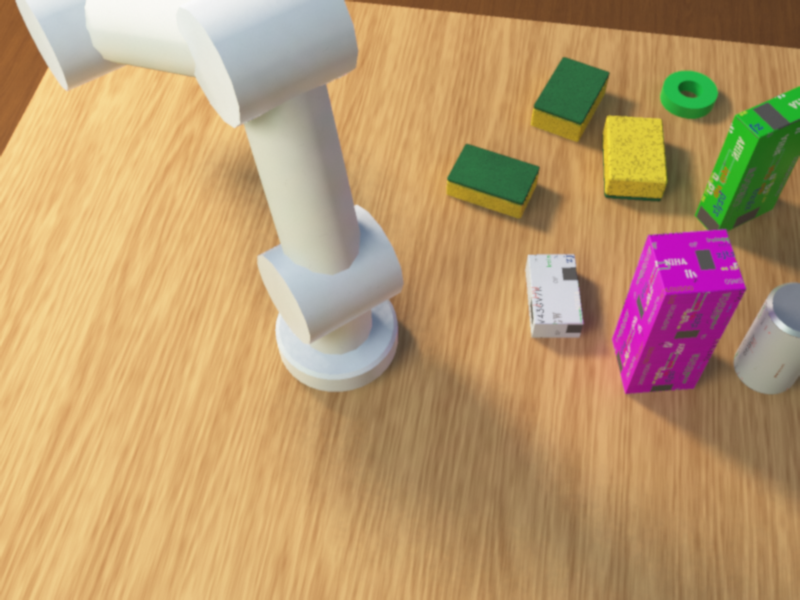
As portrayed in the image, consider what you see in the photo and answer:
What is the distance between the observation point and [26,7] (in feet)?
2.715

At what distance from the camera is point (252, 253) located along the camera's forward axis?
44.00 inches

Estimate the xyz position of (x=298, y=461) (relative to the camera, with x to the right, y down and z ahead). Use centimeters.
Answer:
(-10.4, 16.6, 97.1)

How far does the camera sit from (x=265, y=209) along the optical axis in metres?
1.154

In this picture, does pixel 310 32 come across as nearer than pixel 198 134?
Yes

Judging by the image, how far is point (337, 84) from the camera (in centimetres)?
127.2

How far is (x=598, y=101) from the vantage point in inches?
48.46

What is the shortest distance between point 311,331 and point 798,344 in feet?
1.548

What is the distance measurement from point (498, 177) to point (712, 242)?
322 millimetres

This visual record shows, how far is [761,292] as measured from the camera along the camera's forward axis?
42.56 inches

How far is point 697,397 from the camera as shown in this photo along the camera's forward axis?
1008 mm

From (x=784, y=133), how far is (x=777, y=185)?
110 mm

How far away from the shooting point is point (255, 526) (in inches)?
36.74

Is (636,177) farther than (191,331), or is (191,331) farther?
(636,177)

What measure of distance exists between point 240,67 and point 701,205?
0.635 metres

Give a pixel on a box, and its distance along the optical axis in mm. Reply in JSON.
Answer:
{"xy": [753, 163], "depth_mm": 1021}

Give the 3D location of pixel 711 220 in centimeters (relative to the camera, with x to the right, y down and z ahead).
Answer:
(36.7, -9.4, 111.5)

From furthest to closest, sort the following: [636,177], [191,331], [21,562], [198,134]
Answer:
[198,134] → [636,177] → [191,331] → [21,562]
